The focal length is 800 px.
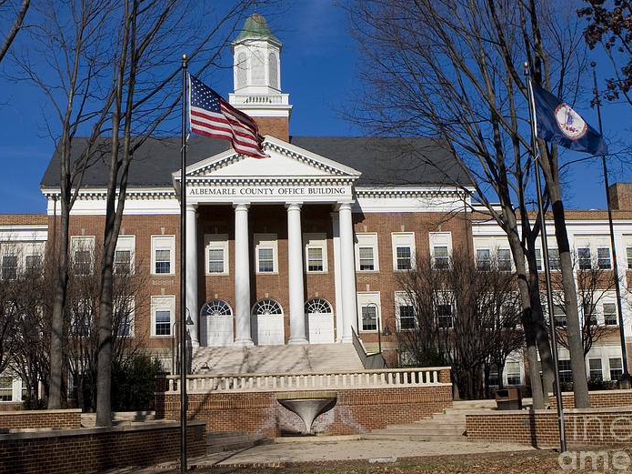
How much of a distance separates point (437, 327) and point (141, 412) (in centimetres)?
1518

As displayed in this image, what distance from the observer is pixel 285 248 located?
43323 mm

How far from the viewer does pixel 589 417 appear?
1621 centimetres

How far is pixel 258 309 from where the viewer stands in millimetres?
42640

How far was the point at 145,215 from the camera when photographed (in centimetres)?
4296

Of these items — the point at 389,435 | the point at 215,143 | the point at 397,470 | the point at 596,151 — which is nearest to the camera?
the point at 397,470

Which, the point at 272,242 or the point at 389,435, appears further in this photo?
the point at 272,242

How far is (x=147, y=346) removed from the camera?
135ft

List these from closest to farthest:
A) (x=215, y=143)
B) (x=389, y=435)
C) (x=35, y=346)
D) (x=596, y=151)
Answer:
(x=596, y=151) < (x=389, y=435) < (x=35, y=346) < (x=215, y=143)

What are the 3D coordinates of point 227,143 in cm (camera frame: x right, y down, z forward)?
(-532, -565, 4819)

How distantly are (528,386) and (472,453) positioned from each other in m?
27.8

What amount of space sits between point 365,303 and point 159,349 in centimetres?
1109

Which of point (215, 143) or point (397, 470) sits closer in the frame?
point (397, 470)

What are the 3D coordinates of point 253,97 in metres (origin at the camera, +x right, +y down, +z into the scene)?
(-3.63, -8.06, 46.26)

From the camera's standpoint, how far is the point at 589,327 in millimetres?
40763

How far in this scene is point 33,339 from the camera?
33712 millimetres

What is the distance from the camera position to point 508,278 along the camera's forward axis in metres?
38.8

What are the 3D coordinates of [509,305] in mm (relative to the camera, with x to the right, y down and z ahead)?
(9204, 3238, 38063)

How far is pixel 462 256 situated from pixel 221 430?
1808 centimetres

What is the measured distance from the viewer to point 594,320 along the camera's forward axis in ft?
139

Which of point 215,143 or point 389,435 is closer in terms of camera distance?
point 389,435

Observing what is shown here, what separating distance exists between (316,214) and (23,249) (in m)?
15.5

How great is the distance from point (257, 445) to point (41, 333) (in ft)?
50.4
